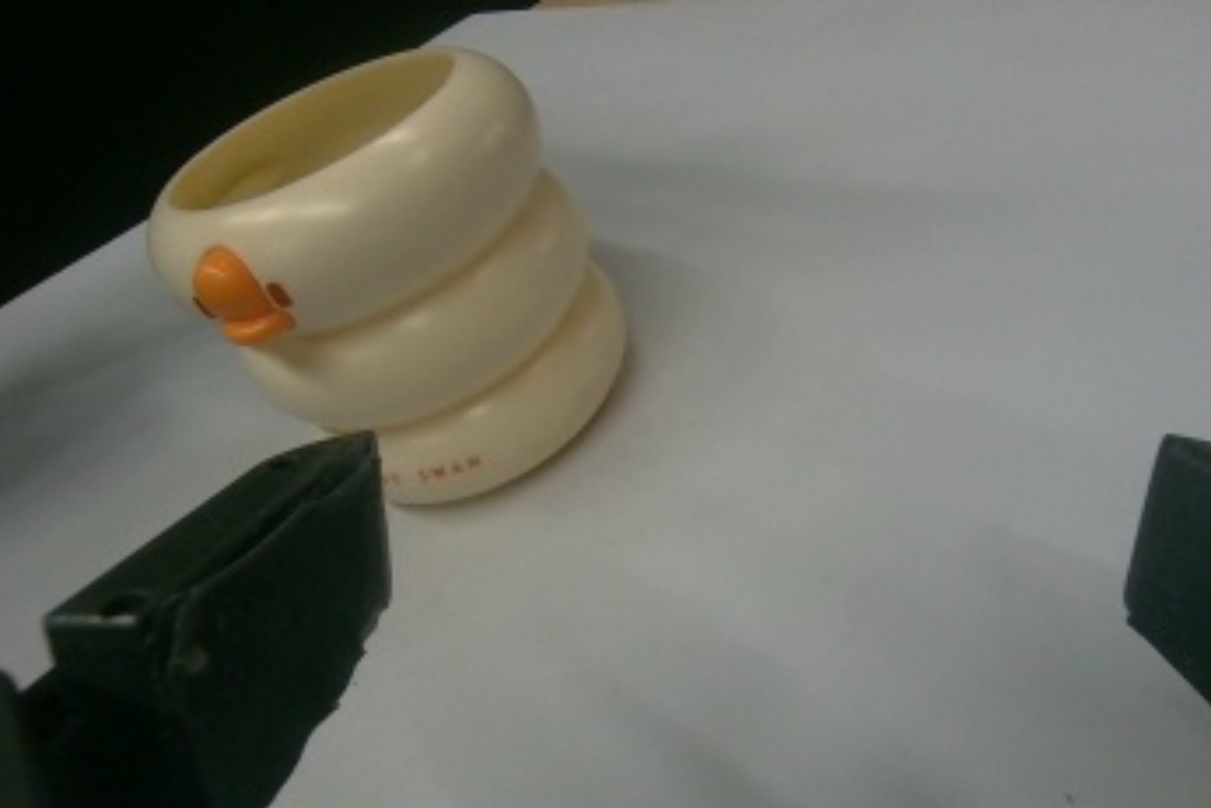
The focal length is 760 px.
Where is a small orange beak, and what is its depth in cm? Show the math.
Pixel: (232, 299)
Edges: (202, 259), (276, 333)
Size in pixels = sqrt((276 - 202)^2 + (333 - 259)^2) = 105 px
Real size ≈ 2.1 cm
Distance = focal length * real size / size in pixels = 760 * 2.1 / 105 = 15.2 cm
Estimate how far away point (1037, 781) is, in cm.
13.0
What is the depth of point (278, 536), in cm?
6.7
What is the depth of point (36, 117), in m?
0.477
